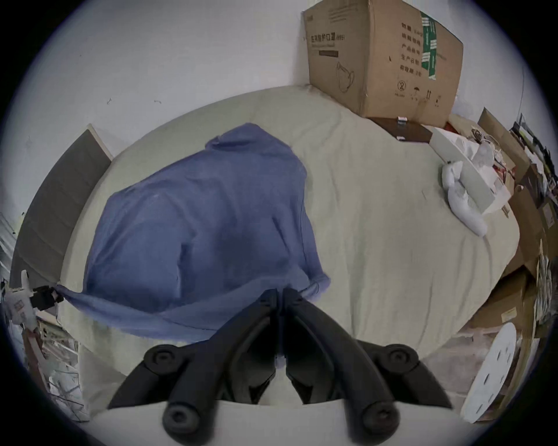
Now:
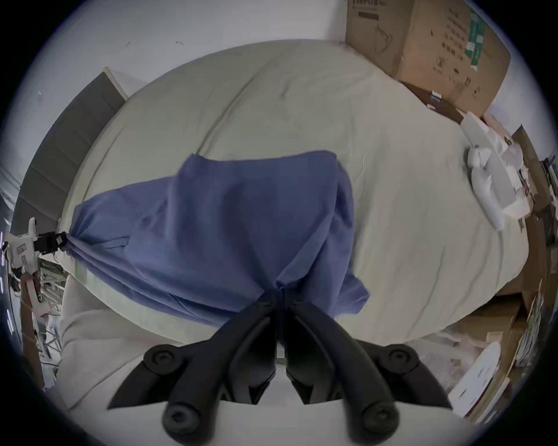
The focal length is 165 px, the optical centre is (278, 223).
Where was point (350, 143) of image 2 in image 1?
[337, 213]
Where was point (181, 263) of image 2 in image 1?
hidden
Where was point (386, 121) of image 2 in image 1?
[364, 176]
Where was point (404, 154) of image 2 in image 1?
[385, 208]
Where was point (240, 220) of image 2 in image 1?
hidden
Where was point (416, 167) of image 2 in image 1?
[397, 217]
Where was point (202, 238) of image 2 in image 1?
hidden
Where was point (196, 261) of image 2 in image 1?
hidden
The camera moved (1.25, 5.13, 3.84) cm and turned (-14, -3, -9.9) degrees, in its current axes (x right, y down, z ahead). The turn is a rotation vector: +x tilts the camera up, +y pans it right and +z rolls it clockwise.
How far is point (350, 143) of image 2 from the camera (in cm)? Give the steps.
Same point in image 1: (337, 213)
Lens distortion: too large to triangulate
Estimated depth ~ 19.3 cm
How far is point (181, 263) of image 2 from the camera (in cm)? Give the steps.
Same point in image 1: hidden, so can't triangulate
Estimated depth ~ 14.5 cm
